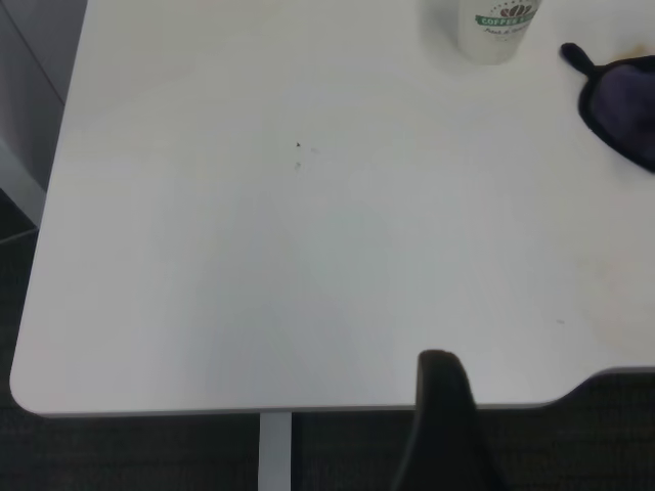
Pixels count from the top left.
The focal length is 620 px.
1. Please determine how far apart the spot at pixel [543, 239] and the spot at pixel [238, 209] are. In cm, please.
Around 25.7 centimeters.
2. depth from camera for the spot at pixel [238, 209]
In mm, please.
Around 541 millimeters.
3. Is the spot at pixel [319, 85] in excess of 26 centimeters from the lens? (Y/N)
Y.
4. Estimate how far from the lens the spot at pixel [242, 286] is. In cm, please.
Around 51.0 centimeters.
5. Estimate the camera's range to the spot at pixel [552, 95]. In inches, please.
Around 22.8 inches.
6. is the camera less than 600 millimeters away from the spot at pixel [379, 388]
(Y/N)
Y.
